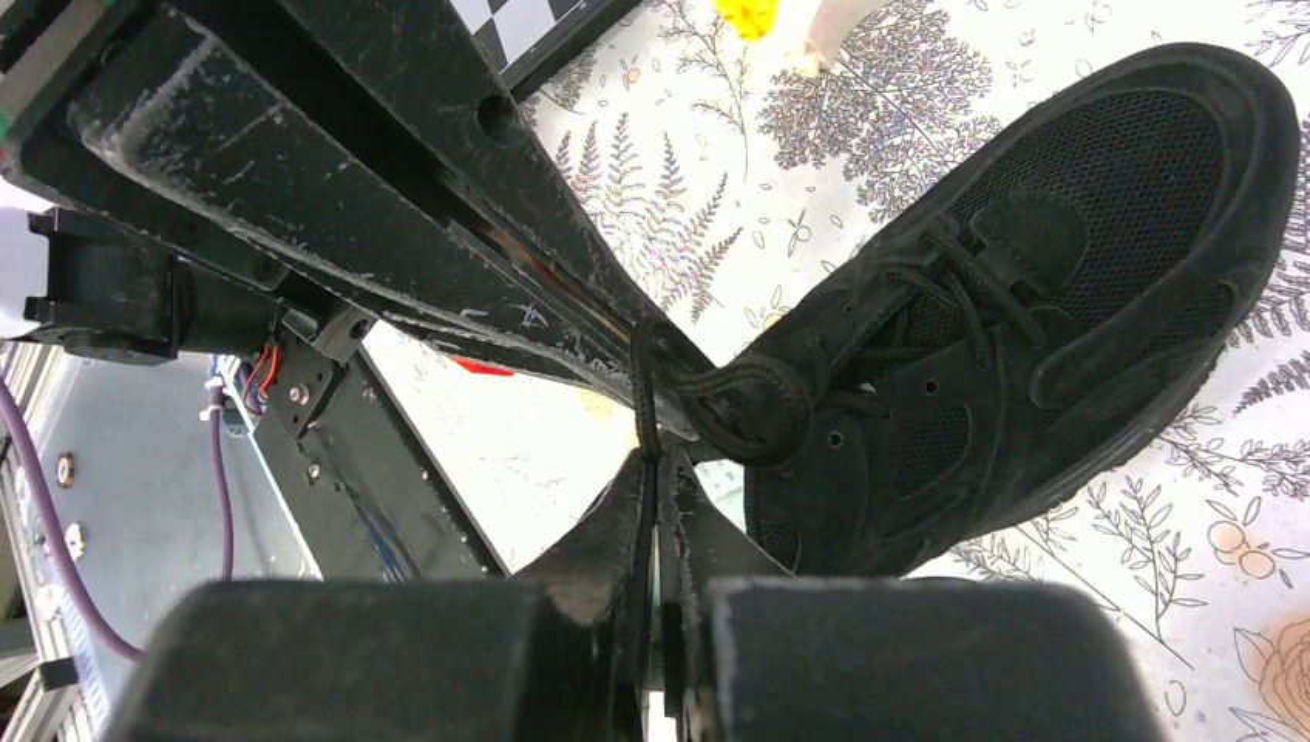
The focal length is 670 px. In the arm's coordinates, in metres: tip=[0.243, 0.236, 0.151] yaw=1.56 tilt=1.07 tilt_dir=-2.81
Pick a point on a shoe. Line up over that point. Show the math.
Shoe: pixel (998, 351)
Going straight down, the gripper lands at: (850, 453)
Error right in the image ≈ 0.063 m
Error up in the image ≈ 0.029 m
Image right, in the arm's axes = (cos(yaw), sin(yaw)) = (cos(1.56), sin(1.56)) = (0.011, 1.000)
Image up, in the arm's axes = (-sin(yaw), cos(yaw)) = (-1.000, 0.011)
Move = error right × image right + error up × image up = 0.063 × (0.011, 1.000) + 0.029 × (-1.000, 0.011) = (-0.028, 0.063) m
Goal = tip + move = (0.243, 0.236) + (-0.028, 0.063) = (0.215, 0.299) m
Distance to move = √((-0.028)² + 0.063²) = 0.069 m
Already lined up (within 0.02 m)? 0.069 ≥ 0.02, so no
